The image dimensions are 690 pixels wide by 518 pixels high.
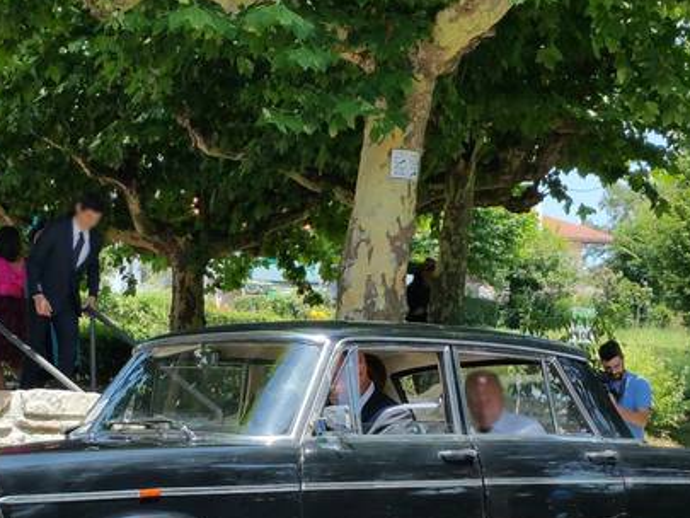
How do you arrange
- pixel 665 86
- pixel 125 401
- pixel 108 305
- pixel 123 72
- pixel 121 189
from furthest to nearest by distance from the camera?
pixel 108 305, pixel 121 189, pixel 123 72, pixel 665 86, pixel 125 401

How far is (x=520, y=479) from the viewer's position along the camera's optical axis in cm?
737

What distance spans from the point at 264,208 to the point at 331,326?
13.0 m

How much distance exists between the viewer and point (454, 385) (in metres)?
7.49

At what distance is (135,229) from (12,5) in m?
10.4

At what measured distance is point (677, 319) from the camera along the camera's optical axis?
189ft

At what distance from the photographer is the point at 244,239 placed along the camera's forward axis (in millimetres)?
21759

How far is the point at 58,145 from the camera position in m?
20.0

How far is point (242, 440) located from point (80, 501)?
921 millimetres

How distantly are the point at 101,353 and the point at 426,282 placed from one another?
9.03 m

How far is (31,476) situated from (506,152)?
12868 millimetres

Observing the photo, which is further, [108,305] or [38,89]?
[108,305]

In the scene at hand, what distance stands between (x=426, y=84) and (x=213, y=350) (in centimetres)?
648

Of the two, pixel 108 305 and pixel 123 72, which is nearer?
pixel 123 72

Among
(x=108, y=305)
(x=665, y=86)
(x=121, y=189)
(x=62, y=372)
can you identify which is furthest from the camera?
(x=108, y=305)

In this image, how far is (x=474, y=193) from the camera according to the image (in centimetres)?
1831

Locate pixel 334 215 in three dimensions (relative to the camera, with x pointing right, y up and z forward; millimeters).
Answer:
(-150, 596, 21041)

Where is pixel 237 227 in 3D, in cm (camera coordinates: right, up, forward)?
(-151, 44, 2129)

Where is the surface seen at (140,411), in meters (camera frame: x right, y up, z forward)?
(-0.96, -0.72, 7.03)

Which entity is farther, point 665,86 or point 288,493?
point 665,86

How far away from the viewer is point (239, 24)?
38.1ft

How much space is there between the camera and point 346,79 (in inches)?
492

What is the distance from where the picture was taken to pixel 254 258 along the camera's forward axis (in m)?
24.6
